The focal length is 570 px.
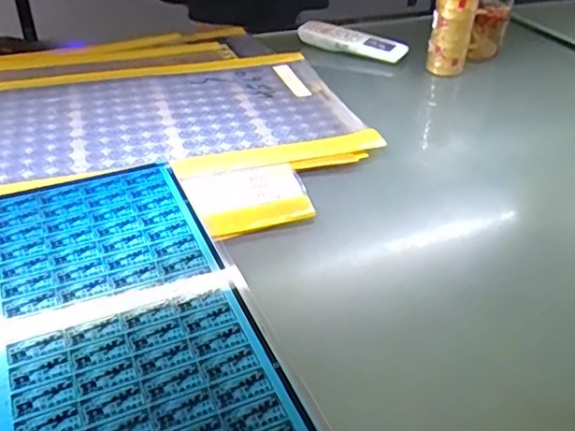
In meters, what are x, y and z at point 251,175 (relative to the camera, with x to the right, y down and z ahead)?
(-0.035, -0.039, 0.559)

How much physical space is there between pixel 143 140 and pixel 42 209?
141 millimetres

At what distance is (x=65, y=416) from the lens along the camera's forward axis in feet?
1.131

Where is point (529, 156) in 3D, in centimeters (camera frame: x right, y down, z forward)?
(34.0, -8.3, 80.7)

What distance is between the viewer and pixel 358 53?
812mm

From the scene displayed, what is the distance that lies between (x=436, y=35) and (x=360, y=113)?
0.482 ft

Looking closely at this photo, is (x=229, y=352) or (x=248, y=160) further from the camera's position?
(x=248, y=160)

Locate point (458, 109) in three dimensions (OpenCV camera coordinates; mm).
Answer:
(241, -149, 808)

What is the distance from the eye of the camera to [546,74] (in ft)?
2.584

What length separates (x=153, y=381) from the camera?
1.203 ft

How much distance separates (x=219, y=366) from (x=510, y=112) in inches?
23.70

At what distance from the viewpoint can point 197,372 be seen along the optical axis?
374 millimetres

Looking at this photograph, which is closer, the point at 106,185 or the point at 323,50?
the point at 106,185

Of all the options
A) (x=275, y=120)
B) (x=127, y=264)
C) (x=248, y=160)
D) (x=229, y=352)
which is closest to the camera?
(x=229, y=352)

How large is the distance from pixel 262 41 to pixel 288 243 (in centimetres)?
31.5

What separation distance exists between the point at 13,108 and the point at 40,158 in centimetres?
12.6

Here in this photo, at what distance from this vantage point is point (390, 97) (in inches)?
32.07

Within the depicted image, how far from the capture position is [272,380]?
37.2 centimetres

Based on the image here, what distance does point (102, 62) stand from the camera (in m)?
0.756

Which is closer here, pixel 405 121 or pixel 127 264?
pixel 127 264

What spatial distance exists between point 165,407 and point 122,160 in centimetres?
28.8

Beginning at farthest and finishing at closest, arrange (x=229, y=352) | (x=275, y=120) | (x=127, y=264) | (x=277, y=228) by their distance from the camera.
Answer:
(x=275, y=120), (x=277, y=228), (x=127, y=264), (x=229, y=352)

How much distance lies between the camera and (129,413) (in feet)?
1.139
